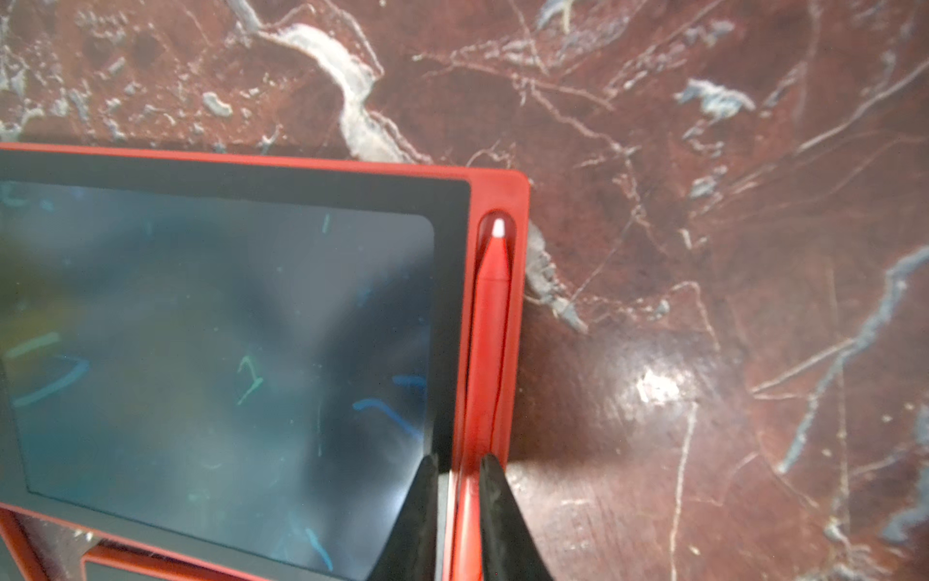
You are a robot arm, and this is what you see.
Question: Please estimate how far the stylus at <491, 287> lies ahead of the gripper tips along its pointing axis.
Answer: 1.6 centimeters

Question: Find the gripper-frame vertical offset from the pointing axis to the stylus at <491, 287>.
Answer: 4.8 centimeters up

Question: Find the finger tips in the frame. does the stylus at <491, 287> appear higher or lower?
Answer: higher

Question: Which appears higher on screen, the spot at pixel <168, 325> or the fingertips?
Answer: the spot at pixel <168, 325>

